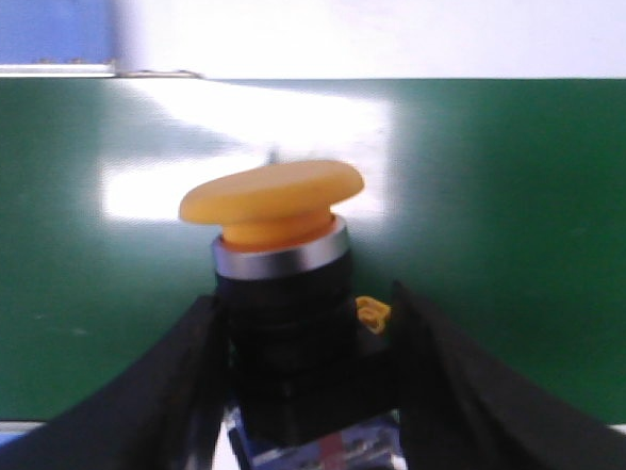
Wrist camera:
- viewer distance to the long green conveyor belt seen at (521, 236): 8.8 in
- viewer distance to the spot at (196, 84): 8.7 in
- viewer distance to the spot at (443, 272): 8.9 in
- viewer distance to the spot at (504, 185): 8.7 in
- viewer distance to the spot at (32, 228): 8.9 in
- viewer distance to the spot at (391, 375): 4.7 in
